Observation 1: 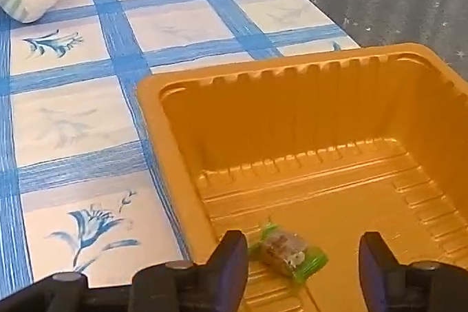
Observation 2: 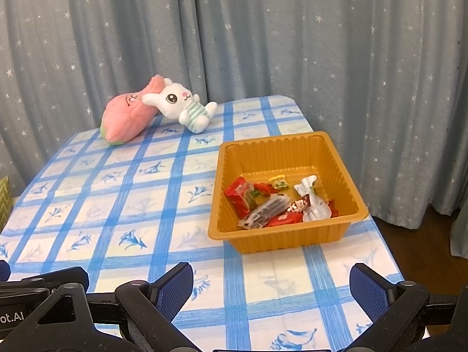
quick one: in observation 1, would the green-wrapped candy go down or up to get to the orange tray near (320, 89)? Up.
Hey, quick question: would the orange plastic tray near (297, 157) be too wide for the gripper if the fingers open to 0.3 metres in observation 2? No.
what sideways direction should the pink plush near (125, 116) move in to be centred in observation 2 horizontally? Right.
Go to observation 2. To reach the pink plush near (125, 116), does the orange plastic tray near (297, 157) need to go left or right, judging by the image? Left.
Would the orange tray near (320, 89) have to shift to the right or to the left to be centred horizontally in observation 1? Left.
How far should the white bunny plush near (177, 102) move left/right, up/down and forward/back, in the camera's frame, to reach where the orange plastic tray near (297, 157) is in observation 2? Right by 0.294 metres / down by 0.161 metres / back by 0.122 metres.
